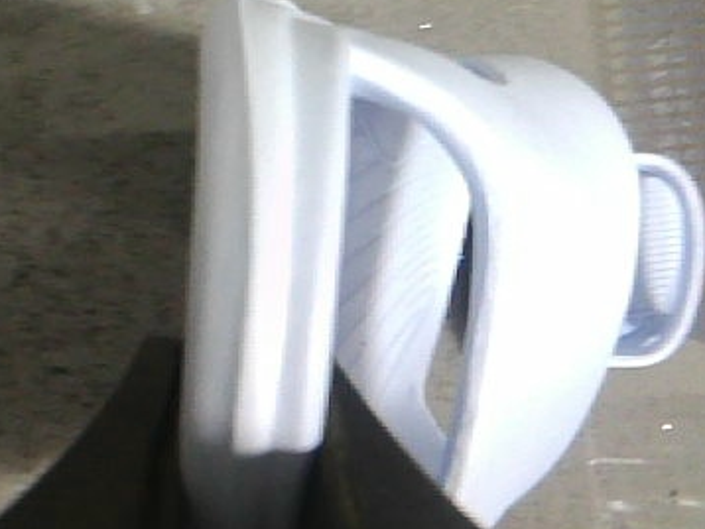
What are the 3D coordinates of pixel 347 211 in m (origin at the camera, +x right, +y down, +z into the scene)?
(-0.001, -0.011, 0.198)

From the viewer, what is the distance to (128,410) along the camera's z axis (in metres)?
0.10

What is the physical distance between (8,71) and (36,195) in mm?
29

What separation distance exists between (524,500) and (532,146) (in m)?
0.28

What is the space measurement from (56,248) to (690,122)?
0.56 meters

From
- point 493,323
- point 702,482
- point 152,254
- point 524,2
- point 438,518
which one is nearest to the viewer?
point 438,518

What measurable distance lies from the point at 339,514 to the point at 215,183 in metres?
0.04

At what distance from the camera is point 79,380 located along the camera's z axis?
0.742 feet

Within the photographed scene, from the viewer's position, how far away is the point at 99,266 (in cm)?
23.4

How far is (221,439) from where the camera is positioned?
0.321 ft

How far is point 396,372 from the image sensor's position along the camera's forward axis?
209mm

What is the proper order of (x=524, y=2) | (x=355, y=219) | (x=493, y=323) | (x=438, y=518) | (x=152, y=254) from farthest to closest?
1. (x=524, y=2)
2. (x=152, y=254)
3. (x=355, y=219)
4. (x=493, y=323)
5. (x=438, y=518)

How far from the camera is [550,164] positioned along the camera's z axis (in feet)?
0.57

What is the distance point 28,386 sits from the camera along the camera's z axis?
8.40 inches

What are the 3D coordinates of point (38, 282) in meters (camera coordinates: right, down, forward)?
(-0.072, 0.004, 0.218)

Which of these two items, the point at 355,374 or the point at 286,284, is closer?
the point at 286,284

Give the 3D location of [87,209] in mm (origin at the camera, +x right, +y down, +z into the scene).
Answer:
(-65, -13, 232)

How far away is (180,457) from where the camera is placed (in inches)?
3.97

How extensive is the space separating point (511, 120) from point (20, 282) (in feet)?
0.38

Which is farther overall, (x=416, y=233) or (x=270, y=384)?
(x=416, y=233)

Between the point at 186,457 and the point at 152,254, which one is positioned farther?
the point at 152,254

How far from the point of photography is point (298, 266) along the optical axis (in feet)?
0.33

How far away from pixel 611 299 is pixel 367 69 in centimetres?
8.9
